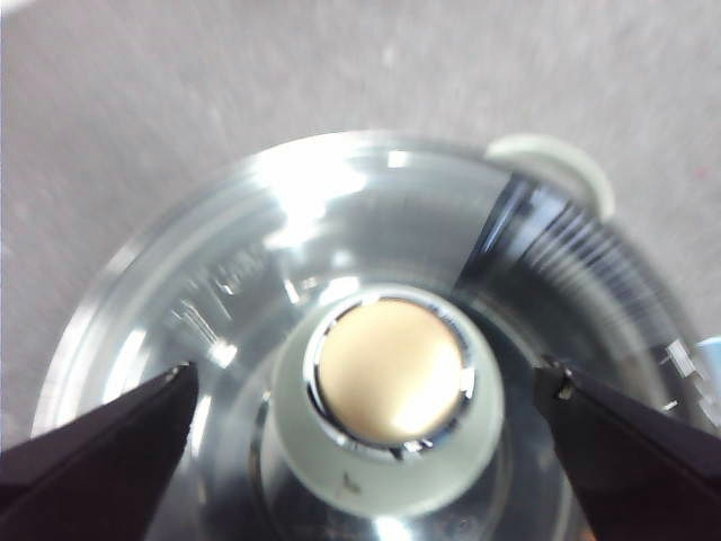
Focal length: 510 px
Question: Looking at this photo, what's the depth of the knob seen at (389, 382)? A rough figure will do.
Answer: 13 centimeters

